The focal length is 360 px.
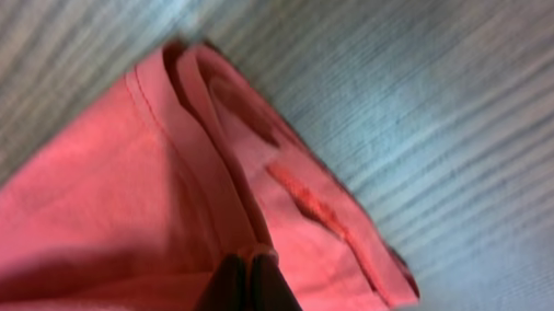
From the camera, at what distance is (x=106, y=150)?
0.14 metres

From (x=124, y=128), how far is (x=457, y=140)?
139 millimetres

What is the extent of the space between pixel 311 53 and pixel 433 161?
0.244 feet

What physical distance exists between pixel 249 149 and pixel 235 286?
0.257ft

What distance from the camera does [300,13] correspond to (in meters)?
0.12

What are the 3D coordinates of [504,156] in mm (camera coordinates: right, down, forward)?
(98, 0, 162)

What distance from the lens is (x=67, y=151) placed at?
145 millimetres

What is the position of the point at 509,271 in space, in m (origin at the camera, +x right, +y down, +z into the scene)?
(0.124, 0.062, 0.202)

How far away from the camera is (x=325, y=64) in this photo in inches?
5.34

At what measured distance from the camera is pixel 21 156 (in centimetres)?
15.1

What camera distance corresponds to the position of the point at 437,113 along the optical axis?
0.488ft

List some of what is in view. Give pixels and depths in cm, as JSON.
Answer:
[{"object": "shirt", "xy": [96, 233], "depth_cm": 16.8}]

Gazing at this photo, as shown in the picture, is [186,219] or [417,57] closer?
[417,57]

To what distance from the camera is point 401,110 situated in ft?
0.48

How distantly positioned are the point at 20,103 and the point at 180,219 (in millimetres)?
84

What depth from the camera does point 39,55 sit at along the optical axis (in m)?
0.13

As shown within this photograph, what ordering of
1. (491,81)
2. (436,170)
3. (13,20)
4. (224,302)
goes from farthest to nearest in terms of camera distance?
(436,170)
(491,81)
(13,20)
(224,302)
